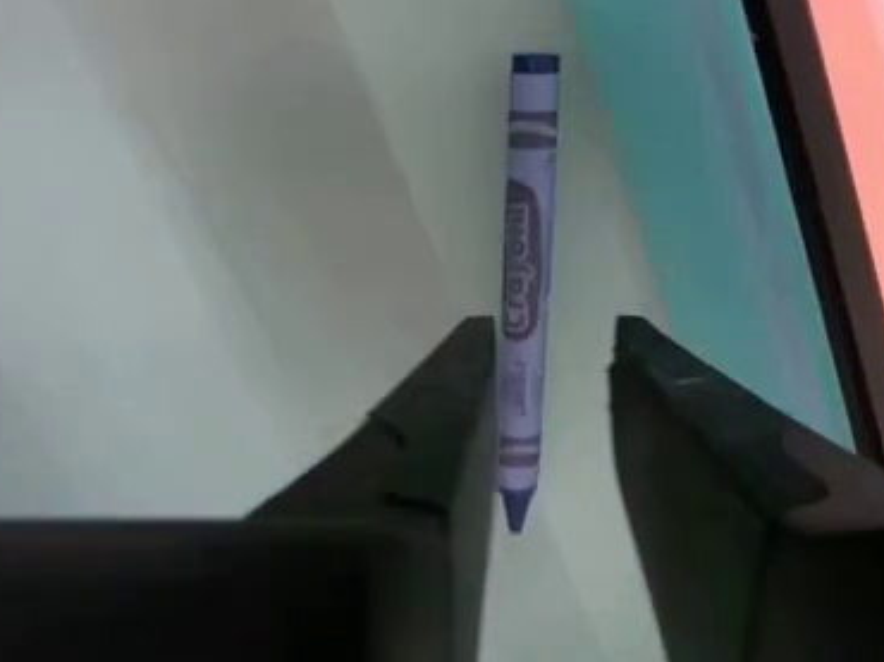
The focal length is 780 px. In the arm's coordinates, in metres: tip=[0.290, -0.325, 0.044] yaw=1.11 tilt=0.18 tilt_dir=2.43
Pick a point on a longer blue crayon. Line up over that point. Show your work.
Longer blue crayon: pixel (533, 68)
Going straight down, the gripper lands at: (546, 297)
Error right in the image ≈ -0.002 m
Error up in the image ≈ 0.040 m
Image right, in the arm's axes = (cos(yaw), sin(yaw)) = (cos(1.11), sin(1.11)) = (0.445, 0.896)
Image up, in the arm's axes = (-sin(yaw), cos(yaw)) = (-0.896, 0.445)
Move = error right * image right + error up * image up = -0.002 * (0.445, 0.896) + 0.040 * (-0.896, 0.445) = (-0.037, 0.016) m
New position = tip + move = (0.290, -0.325) + (-0.037, 0.016) = (0.253, -0.309) m
Length of the move = sqrt((-0.037)^2 + 0.016^2) = 0.040 m
Lined up before moving (within 0.02 m)? 0.040 >= 0.02, so no
